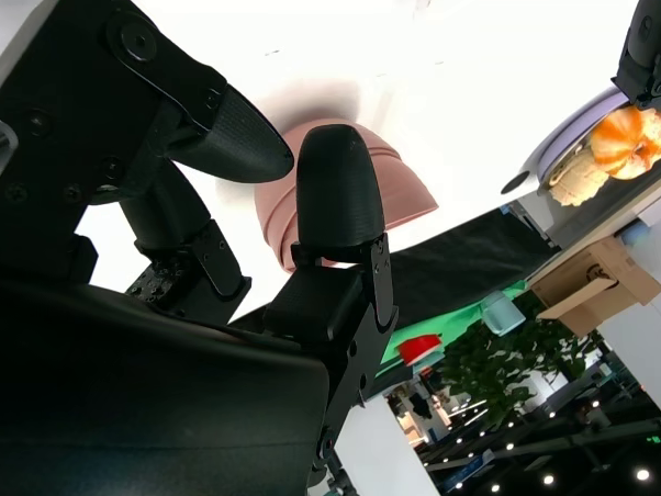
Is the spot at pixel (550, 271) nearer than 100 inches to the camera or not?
Yes
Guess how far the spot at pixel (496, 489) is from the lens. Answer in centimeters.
About 462.8 centimeters
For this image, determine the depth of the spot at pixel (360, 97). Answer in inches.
About 13.1 inches
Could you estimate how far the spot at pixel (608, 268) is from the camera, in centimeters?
About 186.5 centimeters
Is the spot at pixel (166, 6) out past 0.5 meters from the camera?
No
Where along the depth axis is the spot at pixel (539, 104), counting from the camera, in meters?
About 0.526 meters
